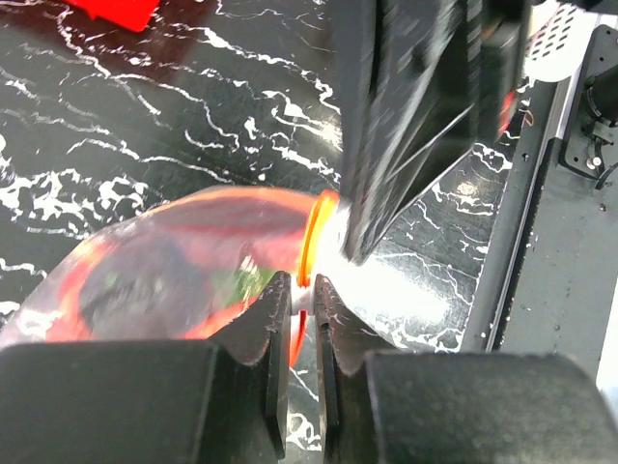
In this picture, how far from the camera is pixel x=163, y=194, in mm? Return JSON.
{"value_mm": 364}

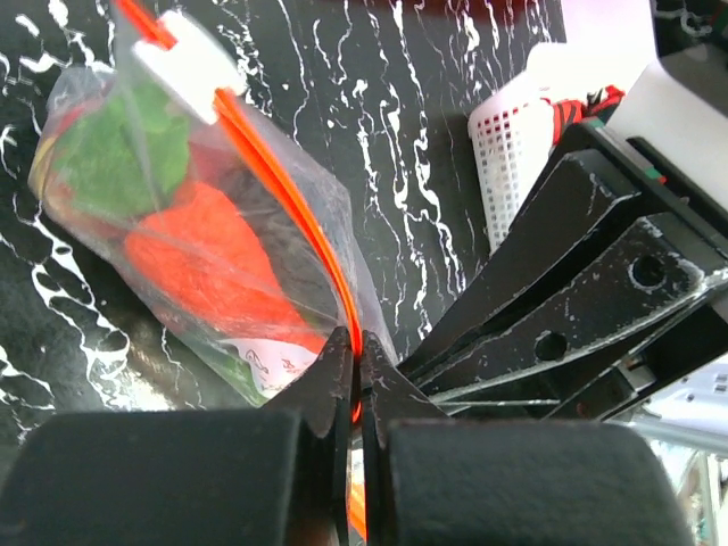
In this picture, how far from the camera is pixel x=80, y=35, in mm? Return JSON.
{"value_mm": 264}

